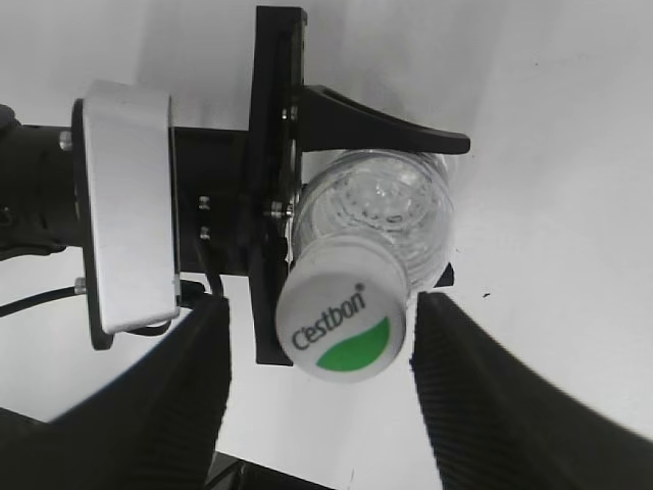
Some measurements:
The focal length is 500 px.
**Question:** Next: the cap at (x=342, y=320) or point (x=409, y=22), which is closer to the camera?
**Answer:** the cap at (x=342, y=320)

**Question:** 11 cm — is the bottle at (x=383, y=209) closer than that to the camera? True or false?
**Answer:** false

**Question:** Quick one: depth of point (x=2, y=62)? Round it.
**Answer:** around 33 cm

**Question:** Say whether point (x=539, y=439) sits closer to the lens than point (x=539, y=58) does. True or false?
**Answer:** true

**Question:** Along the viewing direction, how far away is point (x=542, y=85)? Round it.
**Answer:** around 25 cm

